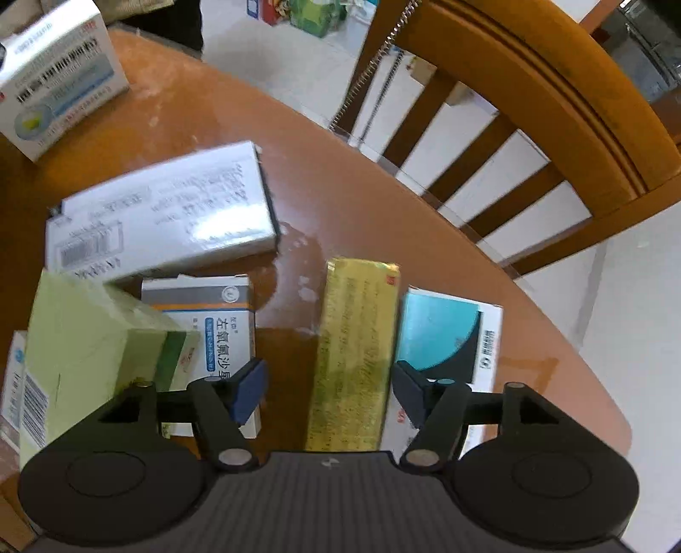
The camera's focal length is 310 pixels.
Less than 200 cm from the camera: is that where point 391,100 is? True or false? true
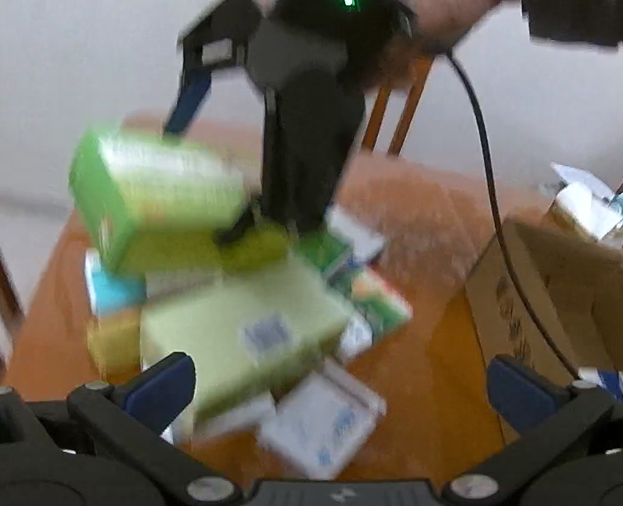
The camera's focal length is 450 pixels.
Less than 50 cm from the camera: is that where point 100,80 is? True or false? false
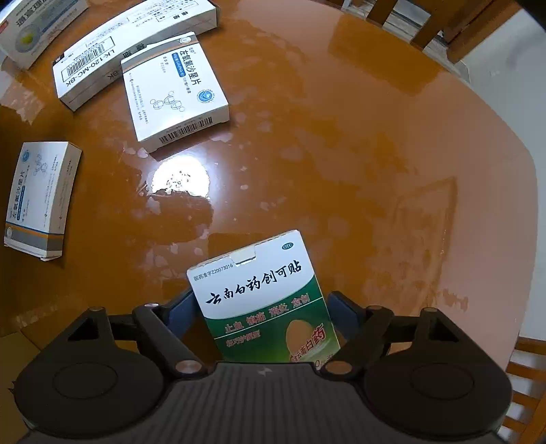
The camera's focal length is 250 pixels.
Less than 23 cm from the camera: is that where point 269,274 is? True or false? true
